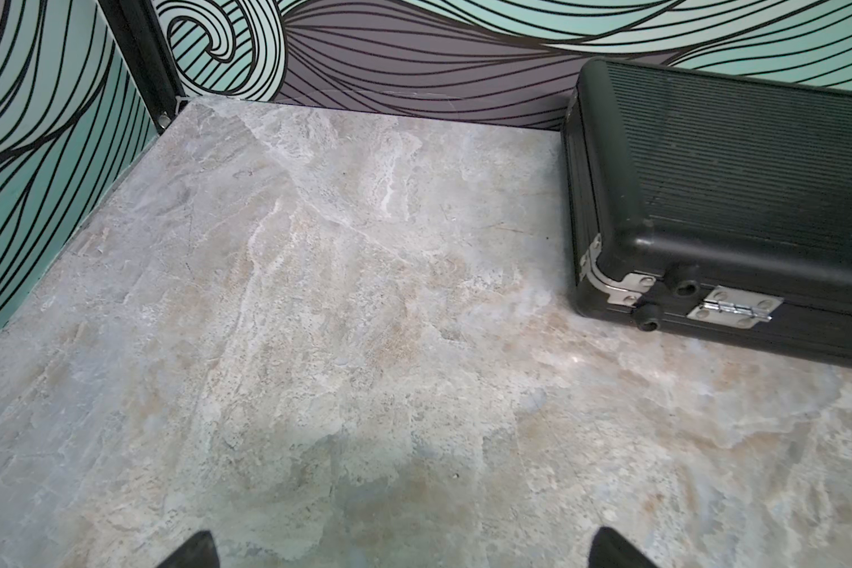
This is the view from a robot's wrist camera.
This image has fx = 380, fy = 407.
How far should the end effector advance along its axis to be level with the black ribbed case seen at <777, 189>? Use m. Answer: About 0.153 metres, forward only.
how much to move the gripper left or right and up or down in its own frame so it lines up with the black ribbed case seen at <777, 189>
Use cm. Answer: Move 20.3 centimetres to the right and 5.6 centimetres up.
